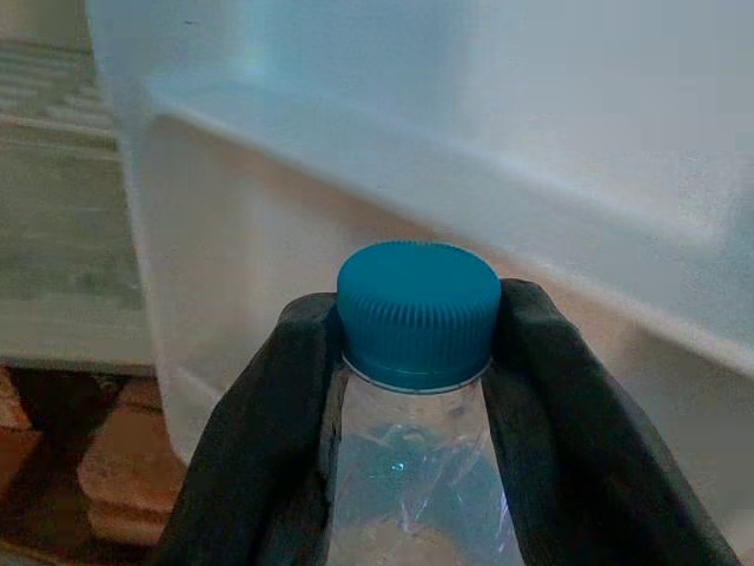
Query: Set the gripper width for the bottle cap: how wide is it?
Result: 1.0 inches
Query: i need the depth for the bottle cap
Result: 3.0 inches
